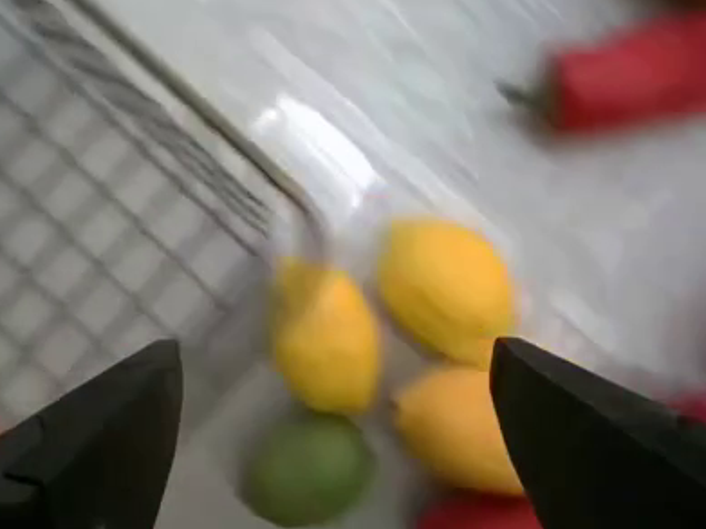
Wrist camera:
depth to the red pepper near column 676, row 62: 27 cm.
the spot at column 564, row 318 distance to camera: 29 cm.
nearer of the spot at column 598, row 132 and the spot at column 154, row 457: The spot at column 154, row 457.
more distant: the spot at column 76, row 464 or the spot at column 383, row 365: The spot at column 383, row 365.
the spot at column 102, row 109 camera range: 28 cm.
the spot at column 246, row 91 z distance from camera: 28 cm.
